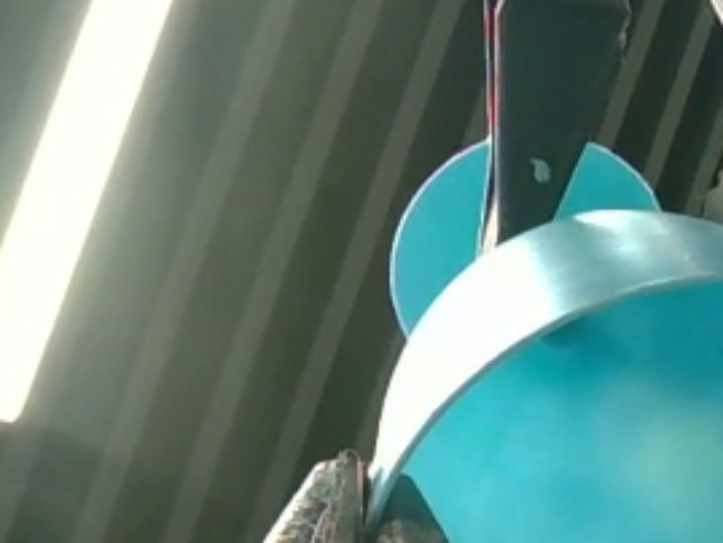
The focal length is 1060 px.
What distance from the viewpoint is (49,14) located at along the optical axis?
161.5cm

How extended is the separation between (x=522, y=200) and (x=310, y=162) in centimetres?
168.4

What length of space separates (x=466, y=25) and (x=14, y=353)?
3.396 ft

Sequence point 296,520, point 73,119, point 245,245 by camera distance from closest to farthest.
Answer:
point 296,520, point 73,119, point 245,245

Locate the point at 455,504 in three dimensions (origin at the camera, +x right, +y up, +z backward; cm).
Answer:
(1.5, -3.7, -16.5)

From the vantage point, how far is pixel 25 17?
1595mm

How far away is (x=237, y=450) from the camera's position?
1.837m

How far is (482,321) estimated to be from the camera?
133 mm

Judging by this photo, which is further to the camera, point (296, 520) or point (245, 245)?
point (245, 245)

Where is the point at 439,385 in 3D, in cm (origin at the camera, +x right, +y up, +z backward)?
(0.9, -1.4, -12.6)

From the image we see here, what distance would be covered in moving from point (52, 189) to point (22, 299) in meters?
0.170

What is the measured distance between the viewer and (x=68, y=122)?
1.604m

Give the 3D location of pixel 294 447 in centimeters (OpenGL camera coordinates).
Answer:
(-12.1, -32.1, -189.9)

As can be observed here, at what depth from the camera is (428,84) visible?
200.9 cm

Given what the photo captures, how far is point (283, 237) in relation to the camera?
6.089 ft

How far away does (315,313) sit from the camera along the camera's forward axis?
1902 mm

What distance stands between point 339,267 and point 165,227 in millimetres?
345

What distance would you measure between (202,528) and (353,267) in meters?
0.538

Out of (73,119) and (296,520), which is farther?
(73,119)

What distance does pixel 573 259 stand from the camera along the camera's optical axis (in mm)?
134

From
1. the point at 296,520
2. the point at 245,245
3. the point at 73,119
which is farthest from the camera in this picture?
the point at 245,245

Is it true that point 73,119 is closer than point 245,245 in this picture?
Yes
